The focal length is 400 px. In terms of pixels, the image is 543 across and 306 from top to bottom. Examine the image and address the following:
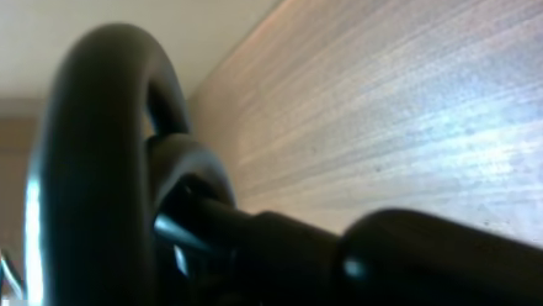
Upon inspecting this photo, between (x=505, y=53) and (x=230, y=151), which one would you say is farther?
(x=230, y=151)

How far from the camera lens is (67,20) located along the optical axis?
0.54 m

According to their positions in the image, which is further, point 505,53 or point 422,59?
point 422,59

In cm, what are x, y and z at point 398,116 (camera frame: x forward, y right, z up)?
(37.7, 11.4, 3.3)

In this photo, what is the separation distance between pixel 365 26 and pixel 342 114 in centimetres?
9.2

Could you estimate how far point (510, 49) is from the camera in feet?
0.94

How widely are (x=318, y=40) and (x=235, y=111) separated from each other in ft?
0.87

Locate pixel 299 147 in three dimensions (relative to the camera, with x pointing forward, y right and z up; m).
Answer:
(0.526, 0.035, 0.007)

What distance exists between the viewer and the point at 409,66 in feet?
1.19

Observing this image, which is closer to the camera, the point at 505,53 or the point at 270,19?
the point at 505,53

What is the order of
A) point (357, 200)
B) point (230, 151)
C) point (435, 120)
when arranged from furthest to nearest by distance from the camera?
1. point (230, 151)
2. point (357, 200)
3. point (435, 120)

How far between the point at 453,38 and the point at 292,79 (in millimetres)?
241

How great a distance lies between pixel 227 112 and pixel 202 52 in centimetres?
11.8

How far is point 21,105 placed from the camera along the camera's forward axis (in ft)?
2.75

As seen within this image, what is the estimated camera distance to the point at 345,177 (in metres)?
0.45

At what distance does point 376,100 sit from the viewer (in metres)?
0.40

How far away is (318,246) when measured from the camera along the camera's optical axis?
64 millimetres

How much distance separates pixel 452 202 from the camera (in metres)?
0.33

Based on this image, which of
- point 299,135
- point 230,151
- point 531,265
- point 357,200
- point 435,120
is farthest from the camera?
point 230,151

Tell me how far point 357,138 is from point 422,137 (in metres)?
0.08

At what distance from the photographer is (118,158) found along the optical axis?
0.05 meters

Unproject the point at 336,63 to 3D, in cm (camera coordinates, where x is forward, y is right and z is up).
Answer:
(45.2, 7.1, 9.8)
